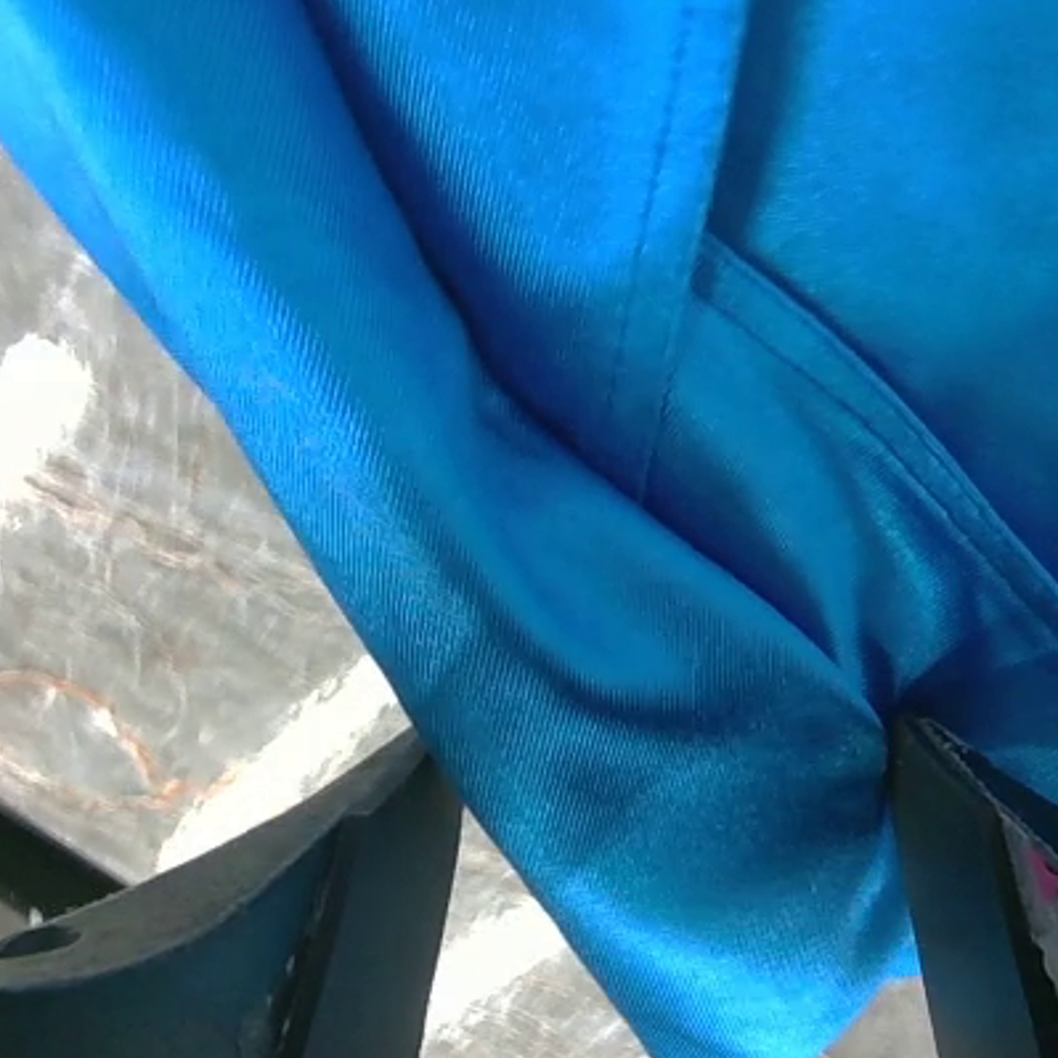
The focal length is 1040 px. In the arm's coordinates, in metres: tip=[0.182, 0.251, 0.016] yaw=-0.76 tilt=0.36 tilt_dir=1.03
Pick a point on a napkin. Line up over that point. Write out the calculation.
Napkin: at (958, 356)
Going straight down, the gripper lands at: (674, 741)
Gap right in the picture ≈ 0.035 m
Gap up in the picture ≈ 0.055 m
Picture right, in the arm's axes = (cos(yaw), sin(yaw)) = (cos(-0.76), sin(-0.76)) = (0.725, -0.689)
Picture up, in the arm's axes = (-sin(yaw), cos(yaw)) = (0.689, 0.725)
Move = gap right × picture right + gap up × picture up = 0.035 × (0.725, -0.689) + 0.055 × (0.689, 0.725) = (0.063, 0.016) m
New position = tip + move = (0.182, 0.251) + (0.063, 0.016) = (0.245, 0.267) m
Length of the move = √(0.063² + 0.016²) = 0.065 m
Lined up before the move (within 0.02 m)? 0.065 ≥ 0.02, so no
